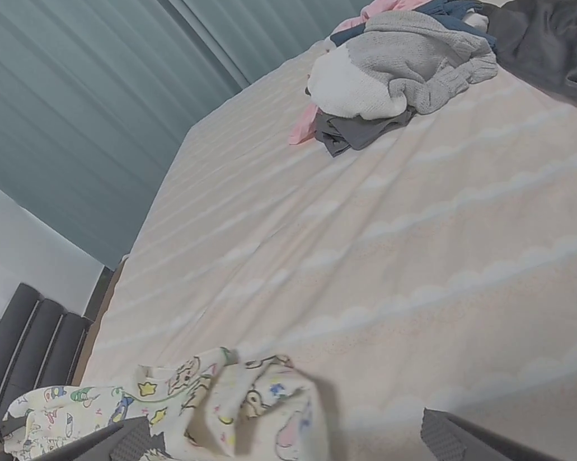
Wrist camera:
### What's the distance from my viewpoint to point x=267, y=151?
549 millimetres

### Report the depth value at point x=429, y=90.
353 millimetres

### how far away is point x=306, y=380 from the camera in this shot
188 millimetres

